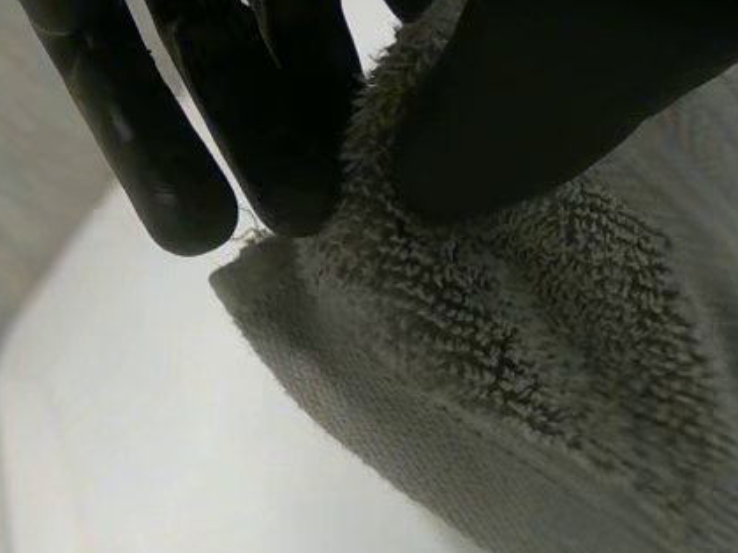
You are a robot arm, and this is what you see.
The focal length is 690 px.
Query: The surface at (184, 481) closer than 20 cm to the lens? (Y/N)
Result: N
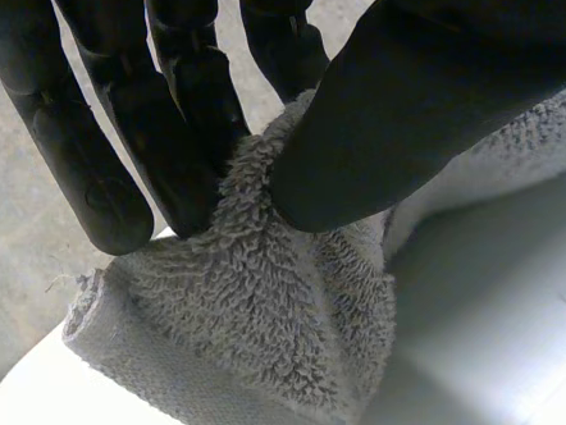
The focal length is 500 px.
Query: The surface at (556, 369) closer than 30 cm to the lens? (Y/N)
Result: Y
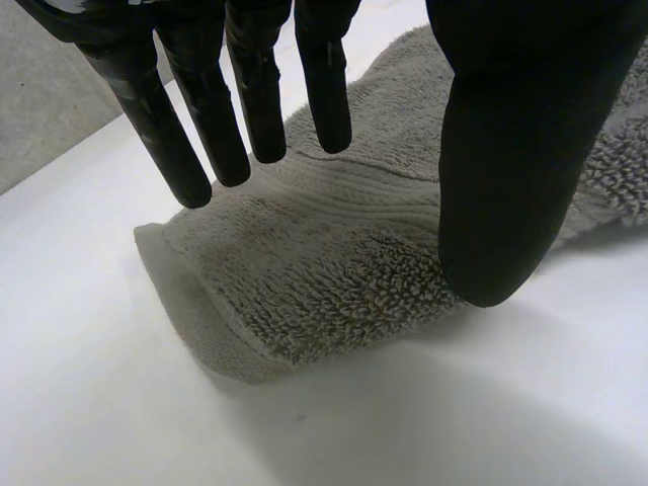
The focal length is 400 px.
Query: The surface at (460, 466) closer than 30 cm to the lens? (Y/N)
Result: Y
